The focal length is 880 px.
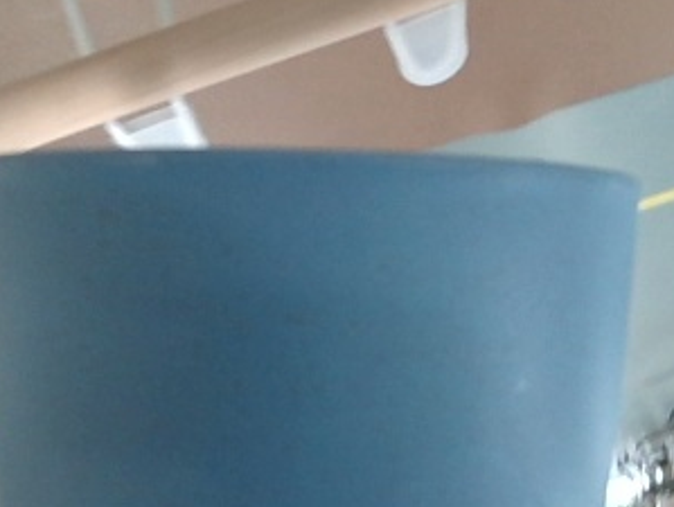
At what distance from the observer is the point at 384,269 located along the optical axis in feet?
0.241

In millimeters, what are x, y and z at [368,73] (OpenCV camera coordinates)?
(18, -99, 498)

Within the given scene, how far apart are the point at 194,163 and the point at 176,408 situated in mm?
21

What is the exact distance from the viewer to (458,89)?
0.536 metres

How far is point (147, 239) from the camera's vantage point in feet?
0.242

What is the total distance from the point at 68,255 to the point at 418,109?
48.0 cm

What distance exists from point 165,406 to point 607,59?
53.2cm

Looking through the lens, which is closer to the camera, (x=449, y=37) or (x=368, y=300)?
(x=368, y=300)

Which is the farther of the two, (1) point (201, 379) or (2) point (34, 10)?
(2) point (34, 10)

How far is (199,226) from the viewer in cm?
7.3

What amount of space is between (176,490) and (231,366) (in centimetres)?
1.3

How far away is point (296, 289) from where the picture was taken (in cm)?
7.3

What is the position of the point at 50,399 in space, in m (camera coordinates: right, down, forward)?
(-0.026, 0.014, 0.081)

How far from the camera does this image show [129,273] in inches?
2.95

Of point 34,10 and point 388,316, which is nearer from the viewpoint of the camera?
point 388,316

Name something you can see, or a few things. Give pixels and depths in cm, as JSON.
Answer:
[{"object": "light-blue cup", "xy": [300, 496], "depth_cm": 7.7}]

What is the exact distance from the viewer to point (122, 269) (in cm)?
7.5

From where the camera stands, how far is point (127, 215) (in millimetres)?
74
